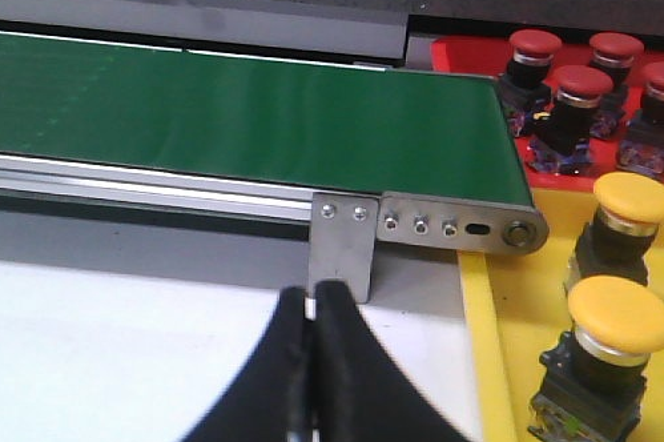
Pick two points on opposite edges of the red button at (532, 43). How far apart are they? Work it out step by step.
Physical size ≈ 3.6 cm
Edges: (510, 43), (560, 43)
Size in pixels = 560 − 510 = 50 px
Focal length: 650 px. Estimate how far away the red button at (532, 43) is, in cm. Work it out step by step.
Depth = focal length × physical size ÷ size in pixels = 650 × 3.6 ÷ 50 = 46.8 cm
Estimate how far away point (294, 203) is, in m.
0.331
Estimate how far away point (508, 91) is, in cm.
51.0
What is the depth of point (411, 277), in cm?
37.3
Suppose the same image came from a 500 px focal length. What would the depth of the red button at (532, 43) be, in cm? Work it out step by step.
Depth = focal length × physical size ÷ size in pixels = 500 × 3.6 ÷ 50 = 36.0 cm
